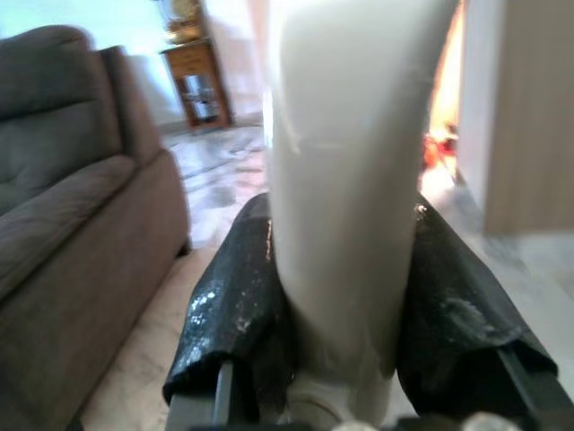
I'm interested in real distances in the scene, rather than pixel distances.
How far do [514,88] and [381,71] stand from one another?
1051mm

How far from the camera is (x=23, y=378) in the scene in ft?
2.60

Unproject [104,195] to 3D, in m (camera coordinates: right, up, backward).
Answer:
(-0.488, 0.044, -0.955)

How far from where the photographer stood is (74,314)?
2.797 ft

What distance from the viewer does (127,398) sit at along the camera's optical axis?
3.120 feet

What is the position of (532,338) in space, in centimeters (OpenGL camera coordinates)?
(4.2, -2.1, -6.2)

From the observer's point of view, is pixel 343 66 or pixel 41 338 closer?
pixel 343 66

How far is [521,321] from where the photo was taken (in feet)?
0.20

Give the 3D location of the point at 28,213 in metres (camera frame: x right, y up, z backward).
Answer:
(-0.613, -0.003, -0.848)

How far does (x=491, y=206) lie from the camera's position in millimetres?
1121

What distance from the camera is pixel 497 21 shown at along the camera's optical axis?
0.90m

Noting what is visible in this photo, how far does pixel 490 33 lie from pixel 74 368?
1349 millimetres

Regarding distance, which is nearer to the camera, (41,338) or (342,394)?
(342,394)

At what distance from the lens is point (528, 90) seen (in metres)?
0.91

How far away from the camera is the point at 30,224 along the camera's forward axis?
32.32 inches

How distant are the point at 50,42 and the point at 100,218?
0.48 metres

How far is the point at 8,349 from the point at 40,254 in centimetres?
20.6

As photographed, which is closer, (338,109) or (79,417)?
(338,109)

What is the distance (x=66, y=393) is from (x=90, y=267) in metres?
0.29

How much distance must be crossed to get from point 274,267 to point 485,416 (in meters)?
0.04

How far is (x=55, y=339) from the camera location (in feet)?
2.69
